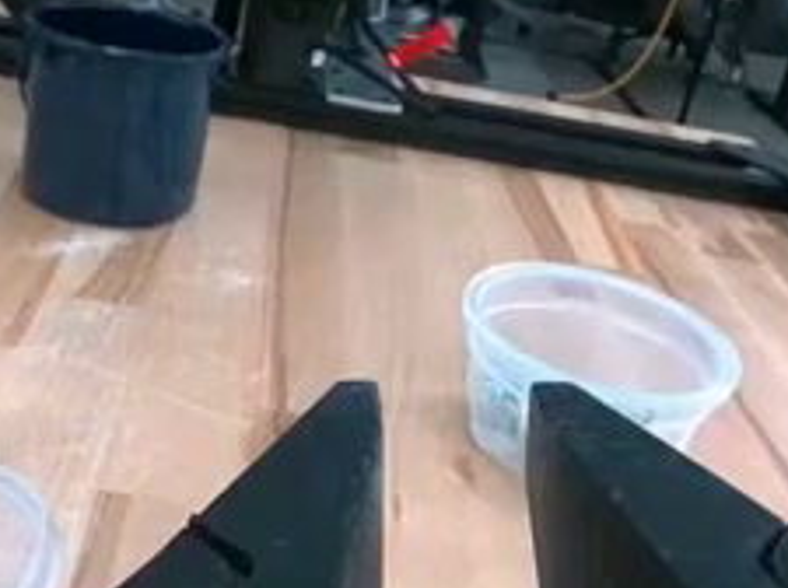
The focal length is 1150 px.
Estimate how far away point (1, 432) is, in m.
0.39
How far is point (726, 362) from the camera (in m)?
0.41
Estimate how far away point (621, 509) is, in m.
0.08
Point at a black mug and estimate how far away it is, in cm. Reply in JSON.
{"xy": [117, 68], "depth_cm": 51.4}
